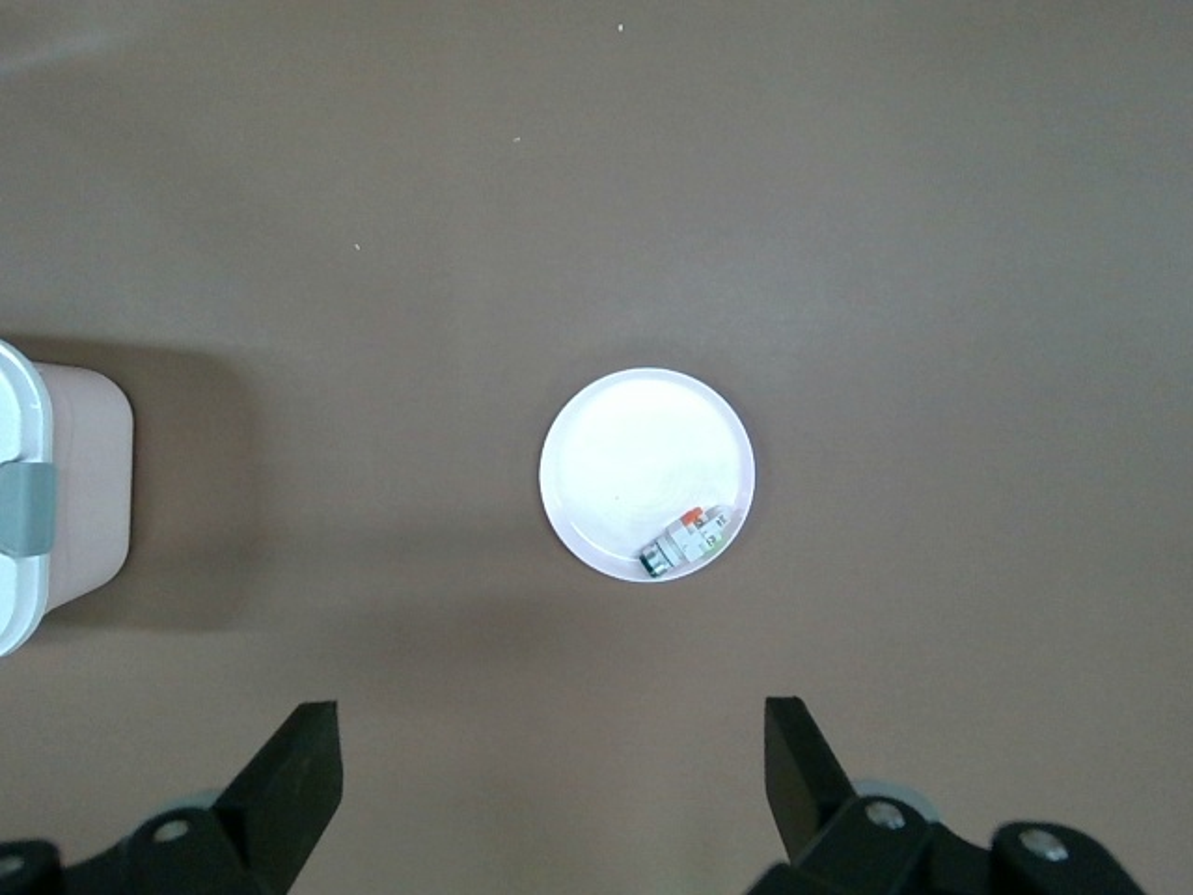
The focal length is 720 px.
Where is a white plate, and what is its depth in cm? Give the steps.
Pixel: (627, 457)
Edges: (571, 399), (723, 551)
Apparent span = sqrt((723 - 571)^2 + (551 - 399)^2) = 215 px
Actual span: about 18.4 cm
Depth = focal length * actual span / apparent span = 720 * 18.4 / 215 = 61.6 cm
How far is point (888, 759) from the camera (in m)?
0.649
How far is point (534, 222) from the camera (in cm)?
62.6
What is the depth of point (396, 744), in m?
0.658
